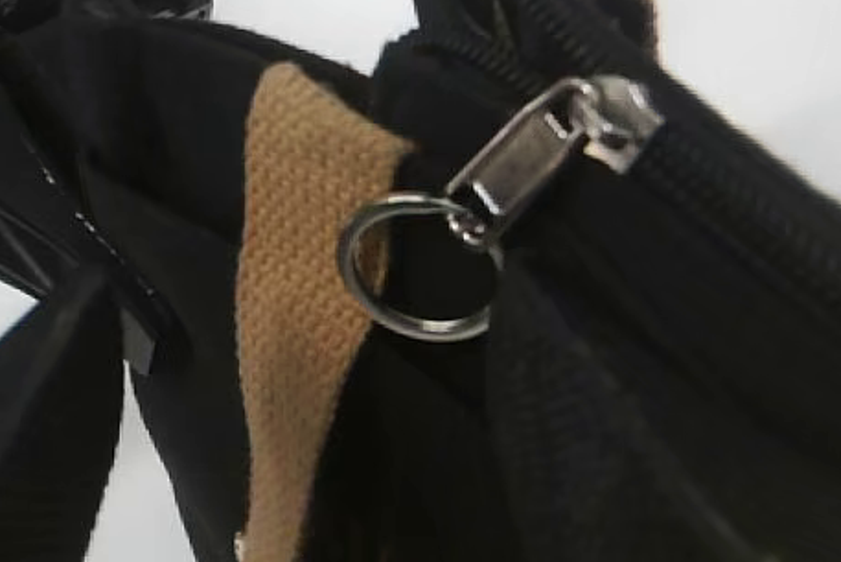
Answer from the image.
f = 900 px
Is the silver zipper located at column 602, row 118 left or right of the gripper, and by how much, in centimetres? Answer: That's 3.1 cm to the right.
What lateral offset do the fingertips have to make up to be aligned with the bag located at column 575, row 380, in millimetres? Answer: From here, 26 mm to the right.
